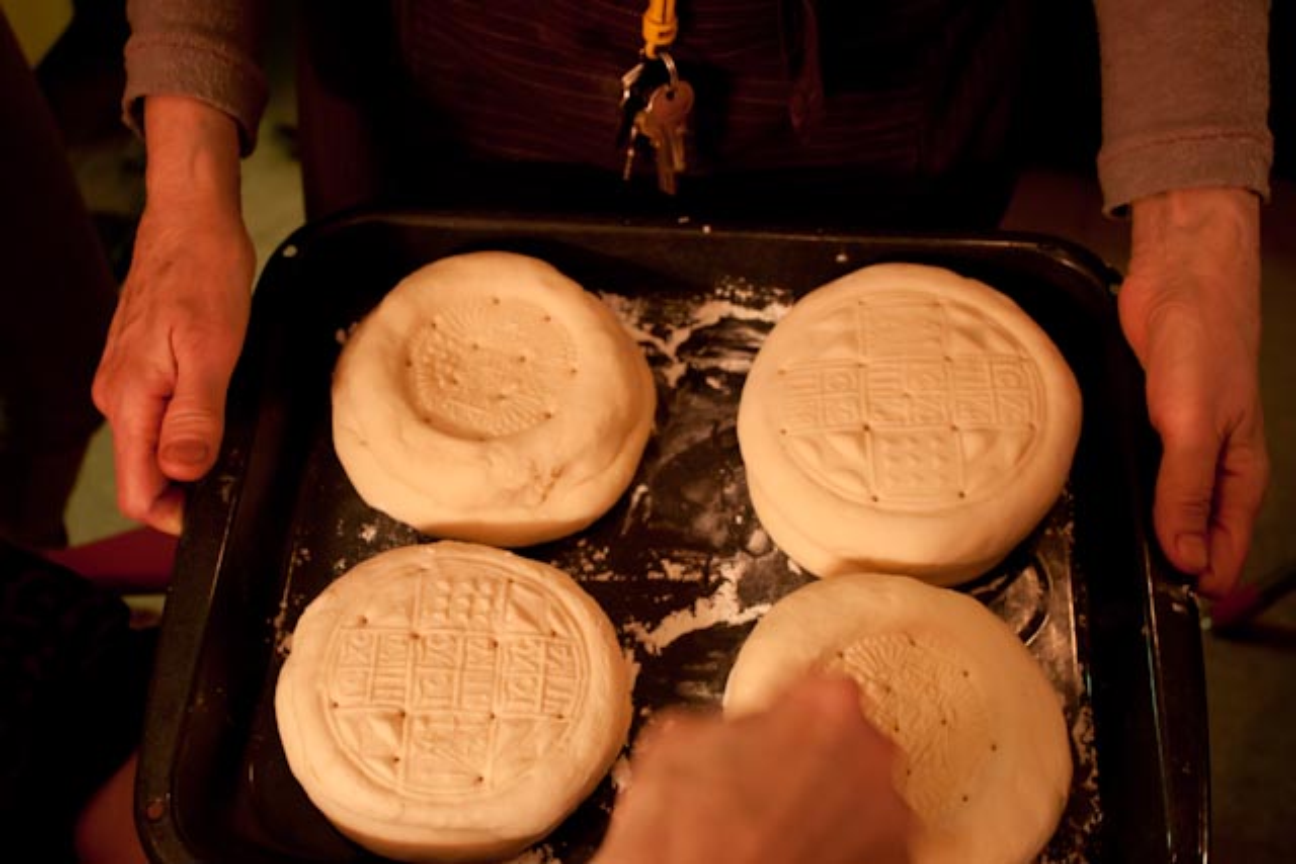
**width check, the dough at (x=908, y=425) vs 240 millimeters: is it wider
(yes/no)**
No.

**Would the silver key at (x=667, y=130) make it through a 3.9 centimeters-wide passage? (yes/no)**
Yes.

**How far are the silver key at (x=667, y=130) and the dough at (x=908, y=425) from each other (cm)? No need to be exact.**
My estimate is 18 centimeters.

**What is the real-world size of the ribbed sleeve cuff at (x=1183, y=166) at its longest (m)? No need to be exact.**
I'd say 0.08 meters.

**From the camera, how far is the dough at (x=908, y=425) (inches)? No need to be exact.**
I'd say 33 inches.

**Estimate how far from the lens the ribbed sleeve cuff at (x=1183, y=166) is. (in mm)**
Roughly 807 millimeters from the viewpoint.

